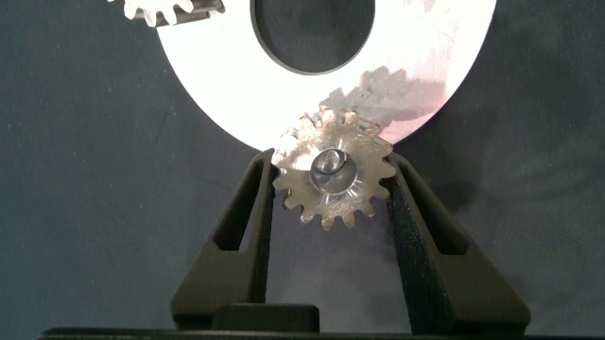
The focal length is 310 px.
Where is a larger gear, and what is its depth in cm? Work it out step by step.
Location: (331, 152)
Endpoints: (301, 205), (374, 123)
Apparent span = √((374 - 301)² + (205 - 123)²) = 110 px
True span ≈ 3.7 cm
Distance = focal length × true span / apparent span = 310 × 3.7 / 110 = 10.4 cm
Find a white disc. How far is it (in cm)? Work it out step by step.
Location: (398, 80)
Endpoints: (177, 75), (465, 75)
Apparent span = 465 - 177 = 288 px
True span ≈ 12.7 cm
Distance = focal length × true span / apparent span = 310 × 12.7 / 288 = 13.7 cm
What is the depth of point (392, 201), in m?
0.108
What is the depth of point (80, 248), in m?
0.225
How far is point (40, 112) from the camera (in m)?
0.171
